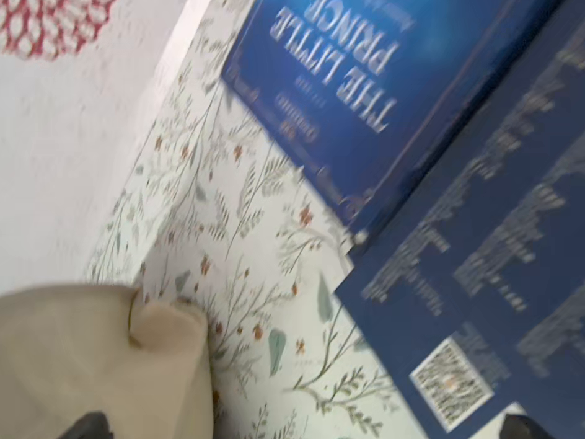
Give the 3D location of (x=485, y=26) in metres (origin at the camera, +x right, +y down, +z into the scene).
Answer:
(0.077, -0.072, 0.160)

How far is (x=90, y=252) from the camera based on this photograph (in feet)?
2.216

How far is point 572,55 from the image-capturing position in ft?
0.472

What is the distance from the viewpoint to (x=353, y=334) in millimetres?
266

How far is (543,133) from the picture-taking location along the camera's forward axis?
0.489 feet

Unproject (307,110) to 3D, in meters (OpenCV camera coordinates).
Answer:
(0.009, -0.055, 0.220)

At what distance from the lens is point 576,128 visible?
0.464 ft

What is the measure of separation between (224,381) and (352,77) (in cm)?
26.5

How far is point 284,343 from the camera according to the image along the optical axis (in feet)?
1.024

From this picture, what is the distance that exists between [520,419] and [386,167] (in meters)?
0.116

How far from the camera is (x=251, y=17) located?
250 millimetres

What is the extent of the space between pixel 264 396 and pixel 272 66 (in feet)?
0.737

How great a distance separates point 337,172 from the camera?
20.5 centimetres

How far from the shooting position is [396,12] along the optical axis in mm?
186

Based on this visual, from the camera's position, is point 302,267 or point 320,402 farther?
point 302,267

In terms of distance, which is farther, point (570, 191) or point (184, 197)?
point (184, 197)

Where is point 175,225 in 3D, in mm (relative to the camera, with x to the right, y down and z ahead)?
(-129, 5, 467)

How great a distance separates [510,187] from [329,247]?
0.486 ft

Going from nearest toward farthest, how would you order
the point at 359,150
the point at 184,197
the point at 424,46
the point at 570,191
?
the point at 570,191
the point at 424,46
the point at 359,150
the point at 184,197

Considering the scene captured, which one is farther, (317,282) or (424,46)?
(317,282)

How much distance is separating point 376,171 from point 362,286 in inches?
2.03

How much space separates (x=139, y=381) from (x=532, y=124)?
28.8 cm

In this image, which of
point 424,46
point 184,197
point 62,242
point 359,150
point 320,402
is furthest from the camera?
point 62,242
